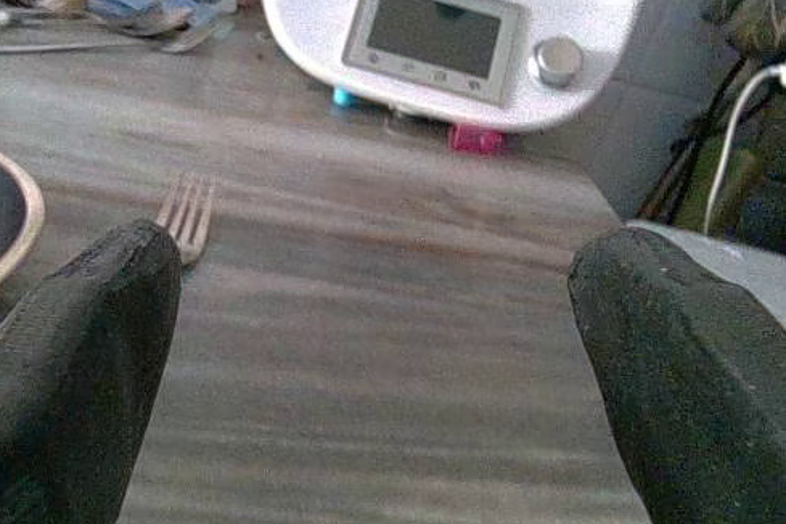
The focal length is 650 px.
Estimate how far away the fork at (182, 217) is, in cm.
28.0
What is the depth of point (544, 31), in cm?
47.4
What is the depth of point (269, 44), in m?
0.569
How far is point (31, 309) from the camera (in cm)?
7.0
